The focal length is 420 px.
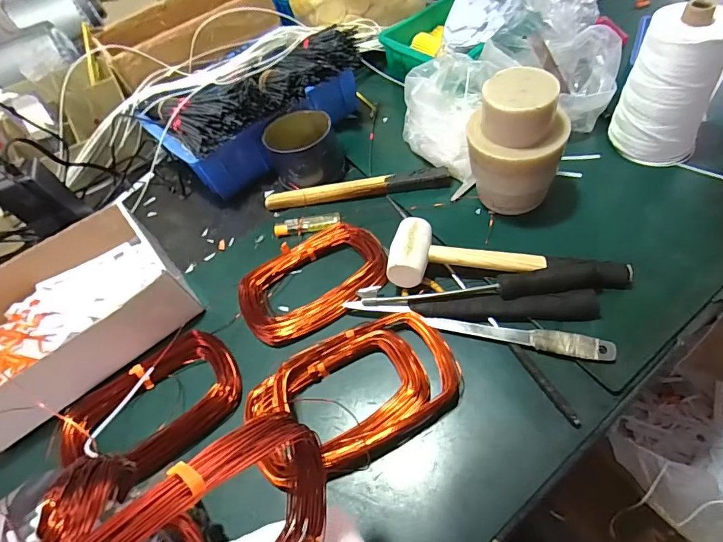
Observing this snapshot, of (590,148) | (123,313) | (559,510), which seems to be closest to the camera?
(123,313)

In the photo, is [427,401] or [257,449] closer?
[257,449]

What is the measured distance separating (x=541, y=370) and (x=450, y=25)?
57.0 cm

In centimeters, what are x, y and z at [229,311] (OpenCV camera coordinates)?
(-15.7, 4.9, 53.6)

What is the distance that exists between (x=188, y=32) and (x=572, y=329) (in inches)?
28.38

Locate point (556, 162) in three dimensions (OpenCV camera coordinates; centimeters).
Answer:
(22.2, -12.3, 45.7)

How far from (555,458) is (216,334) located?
1.272 feet

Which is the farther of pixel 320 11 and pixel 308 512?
pixel 320 11

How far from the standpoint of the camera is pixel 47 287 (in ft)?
1.889

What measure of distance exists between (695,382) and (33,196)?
1.173m

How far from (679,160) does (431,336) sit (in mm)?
422

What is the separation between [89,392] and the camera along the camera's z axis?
0.495 meters

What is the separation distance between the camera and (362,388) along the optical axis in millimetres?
443

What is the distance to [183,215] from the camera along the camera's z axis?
66.8cm

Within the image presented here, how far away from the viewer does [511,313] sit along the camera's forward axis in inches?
17.08

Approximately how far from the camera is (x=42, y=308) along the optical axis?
55.4 centimetres

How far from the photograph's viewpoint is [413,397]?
1.340 feet

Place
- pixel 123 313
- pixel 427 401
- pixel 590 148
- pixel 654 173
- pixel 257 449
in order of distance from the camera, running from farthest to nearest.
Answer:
pixel 590 148 → pixel 654 173 → pixel 123 313 → pixel 427 401 → pixel 257 449

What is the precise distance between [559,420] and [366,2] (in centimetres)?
75.3

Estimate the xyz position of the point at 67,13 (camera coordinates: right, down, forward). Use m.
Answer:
(-0.540, -0.480, 0.856)

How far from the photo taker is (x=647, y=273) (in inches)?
17.00

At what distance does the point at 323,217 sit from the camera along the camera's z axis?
58.6 centimetres

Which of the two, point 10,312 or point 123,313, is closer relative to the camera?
point 123,313
